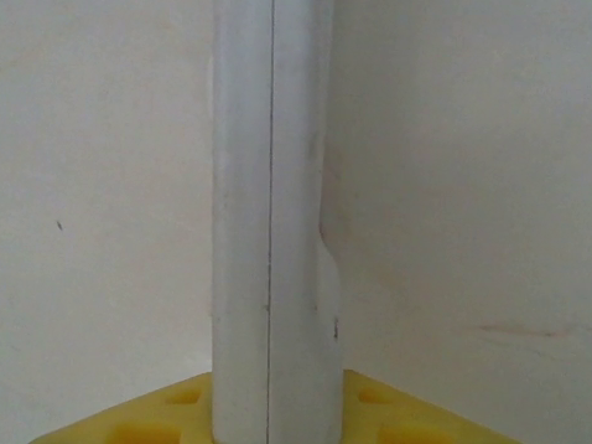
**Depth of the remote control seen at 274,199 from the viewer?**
65 mm

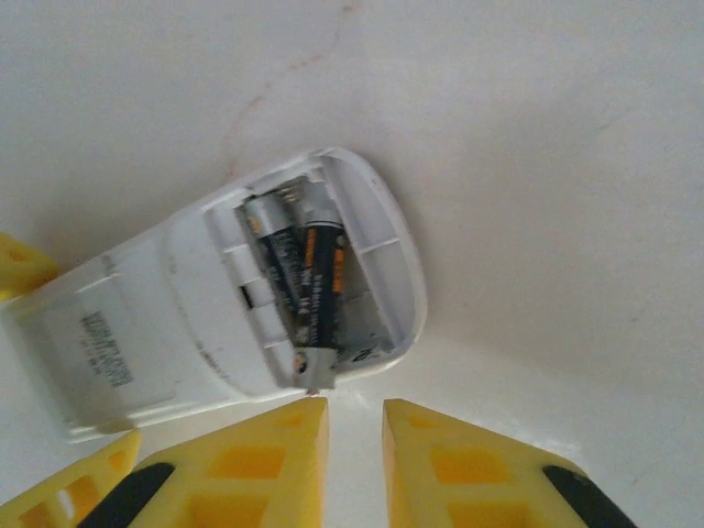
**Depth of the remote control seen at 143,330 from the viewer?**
124 mm

